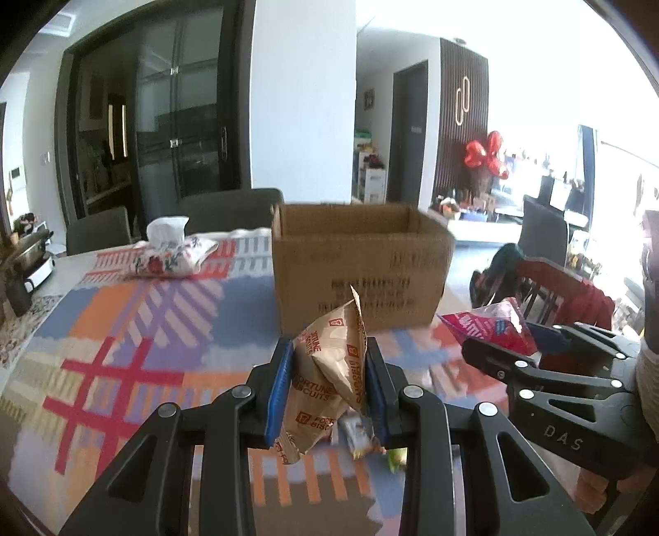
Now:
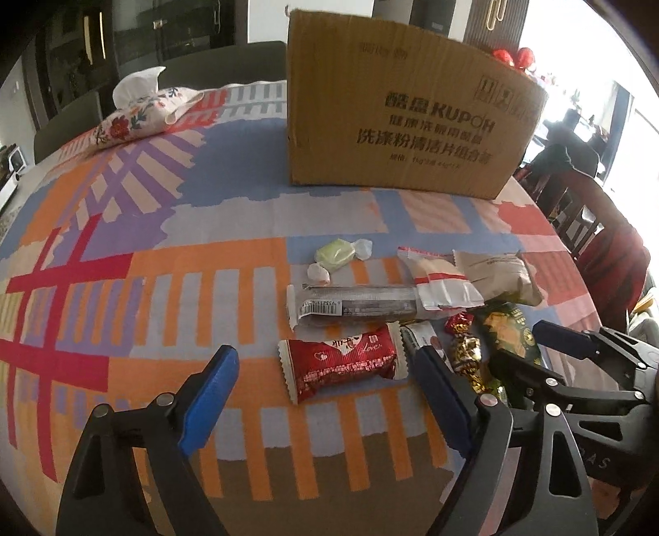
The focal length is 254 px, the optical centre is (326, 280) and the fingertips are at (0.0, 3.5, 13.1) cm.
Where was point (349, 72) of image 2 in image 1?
[307, 274]
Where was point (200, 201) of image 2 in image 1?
[225, 343]
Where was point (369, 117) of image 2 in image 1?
[323, 296]
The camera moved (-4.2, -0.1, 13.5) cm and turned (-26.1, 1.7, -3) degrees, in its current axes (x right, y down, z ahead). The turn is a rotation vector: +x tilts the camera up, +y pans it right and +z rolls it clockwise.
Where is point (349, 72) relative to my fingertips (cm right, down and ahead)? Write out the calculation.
Same point in image 1: (307, 274)
Lens distortion: too large to triangulate
Depth by eye ≈ 12.3 cm
Right of the camera ≈ 1.5 cm
Down from the camera ≈ -13.5 cm
Offset = (right, down, depth) − fingertips = (1.5, -13.5, 12.3) − (0.0, 3.5, 13.1) = (1.5, -17.0, -0.8) cm
Between the fingers? no
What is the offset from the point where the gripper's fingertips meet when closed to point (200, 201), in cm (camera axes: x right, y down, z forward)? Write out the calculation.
Same point in image 1: (225, 343)
Lens distortion: too large to triangulate
Depth by eye ≈ 19.6 cm
Right of the camera ≈ -11.1 cm
Down from the camera ≈ -7.0 cm
Offset = (right, down, depth) − fingertips = (-11.1, -7.0, 19.6) − (0.0, 3.5, 13.1) = (-11.1, -10.5, 6.5) cm
Between the fingers? no
